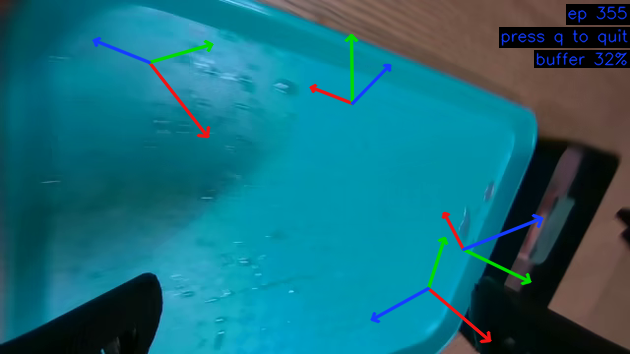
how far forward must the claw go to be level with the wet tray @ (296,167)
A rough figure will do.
118mm
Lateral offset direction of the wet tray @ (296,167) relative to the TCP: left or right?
left
